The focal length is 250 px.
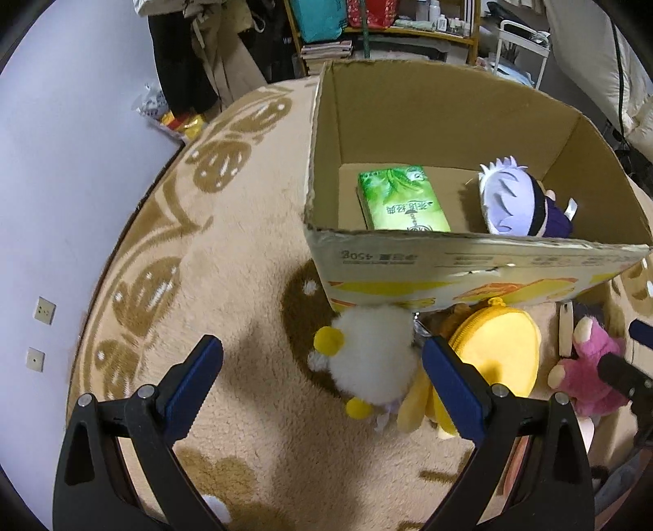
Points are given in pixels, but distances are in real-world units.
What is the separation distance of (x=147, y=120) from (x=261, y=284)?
3.548 feet

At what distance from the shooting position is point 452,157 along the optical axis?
0.644 ft

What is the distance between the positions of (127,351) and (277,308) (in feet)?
0.590

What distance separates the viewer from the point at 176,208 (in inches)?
10.47

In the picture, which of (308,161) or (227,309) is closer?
(308,161)

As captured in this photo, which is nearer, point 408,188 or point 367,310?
point 367,310

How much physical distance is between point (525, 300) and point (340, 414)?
6.06 inches

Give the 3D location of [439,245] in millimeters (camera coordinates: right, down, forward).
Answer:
(36, -6, 72)

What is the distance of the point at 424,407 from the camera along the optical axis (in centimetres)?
11.3

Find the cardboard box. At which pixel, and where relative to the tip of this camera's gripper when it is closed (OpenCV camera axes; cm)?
[469,262], offset (5.5, -3.6, -4.8)

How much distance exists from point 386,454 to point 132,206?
1184 millimetres

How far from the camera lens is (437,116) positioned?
6.29 inches

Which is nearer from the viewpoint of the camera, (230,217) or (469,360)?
(469,360)

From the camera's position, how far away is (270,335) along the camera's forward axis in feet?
0.580

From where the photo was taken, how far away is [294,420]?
149 millimetres

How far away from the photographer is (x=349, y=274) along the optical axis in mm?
101

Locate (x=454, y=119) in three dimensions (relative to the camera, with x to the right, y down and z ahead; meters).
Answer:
(0.107, -0.119, 0.158)

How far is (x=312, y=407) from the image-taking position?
5.99 inches
